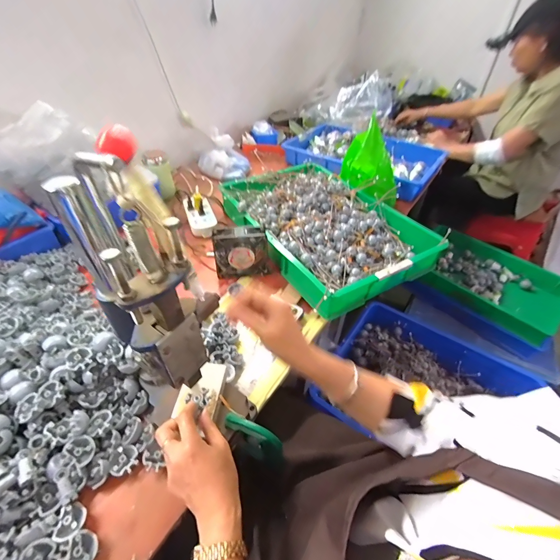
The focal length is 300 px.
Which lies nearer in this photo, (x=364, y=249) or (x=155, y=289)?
(x=155, y=289)

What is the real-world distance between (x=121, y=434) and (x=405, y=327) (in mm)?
1051

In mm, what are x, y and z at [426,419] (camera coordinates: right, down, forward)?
(193, 183, 390)

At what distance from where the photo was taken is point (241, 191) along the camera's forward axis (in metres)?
0.90

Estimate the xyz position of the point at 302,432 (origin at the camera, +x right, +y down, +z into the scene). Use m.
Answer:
(0.039, 0.266, 0.517)

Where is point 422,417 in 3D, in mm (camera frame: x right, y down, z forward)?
(190, 184, 394)

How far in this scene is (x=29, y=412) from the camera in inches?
15.96

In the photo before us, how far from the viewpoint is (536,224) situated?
2.00 metres

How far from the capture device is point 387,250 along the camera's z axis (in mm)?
740

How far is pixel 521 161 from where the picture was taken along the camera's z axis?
5.152 feet

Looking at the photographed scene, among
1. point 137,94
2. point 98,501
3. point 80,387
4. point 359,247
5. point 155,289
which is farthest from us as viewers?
point 137,94

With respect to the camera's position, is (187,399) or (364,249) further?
(364,249)

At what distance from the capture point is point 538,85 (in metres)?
1.46

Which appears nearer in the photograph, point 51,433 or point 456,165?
point 51,433

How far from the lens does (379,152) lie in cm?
93.2

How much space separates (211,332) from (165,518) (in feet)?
0.88

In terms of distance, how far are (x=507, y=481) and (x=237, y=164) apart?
3.810 feet

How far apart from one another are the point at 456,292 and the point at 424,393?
983mm

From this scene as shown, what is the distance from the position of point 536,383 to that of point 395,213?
2.847 ft

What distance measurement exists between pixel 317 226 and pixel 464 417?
20.44 inches

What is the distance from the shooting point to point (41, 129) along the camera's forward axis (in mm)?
716

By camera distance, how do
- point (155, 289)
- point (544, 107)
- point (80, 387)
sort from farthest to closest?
1. point (544, 107)
2. point (80, 387)
3. point (155, 289)

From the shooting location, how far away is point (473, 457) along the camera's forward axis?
258mm
